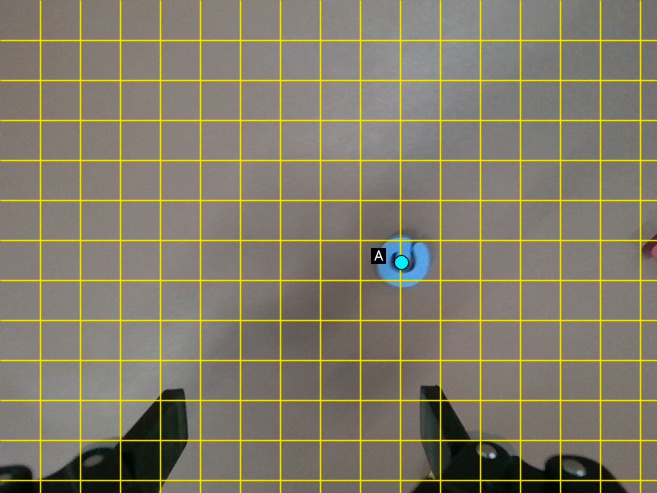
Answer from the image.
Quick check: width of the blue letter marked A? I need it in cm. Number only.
3.3
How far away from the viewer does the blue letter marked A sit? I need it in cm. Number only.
24.6
